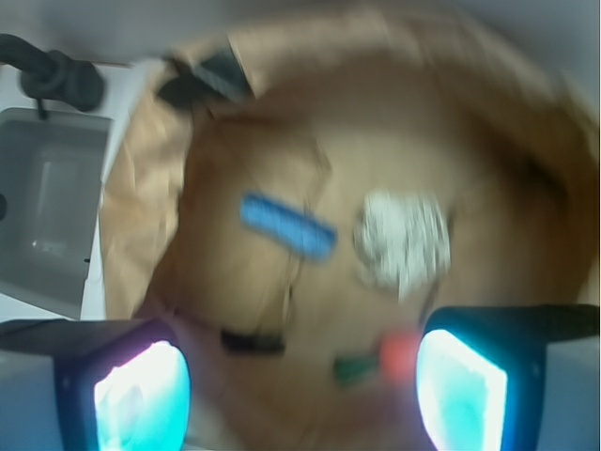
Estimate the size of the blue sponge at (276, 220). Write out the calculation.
Actual size: about 6.8 cm
Opposite edges: (241, 203), (333, 249)
Size in the image = sqrt((333 - 241)^2 + (249 - 203)^2) = 103 px
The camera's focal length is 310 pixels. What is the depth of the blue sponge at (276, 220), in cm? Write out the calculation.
Distance = focal length * actual size / size in the image = 310 * 6.8 / 103 = 20.5 cm
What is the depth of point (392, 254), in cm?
19.7
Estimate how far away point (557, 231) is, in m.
0.185
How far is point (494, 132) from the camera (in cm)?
19.6
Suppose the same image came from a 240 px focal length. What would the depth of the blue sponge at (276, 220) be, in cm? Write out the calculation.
Distance = focal length * actual size / size in the image = 240 * 6.8 / 103 = 15.8 cm
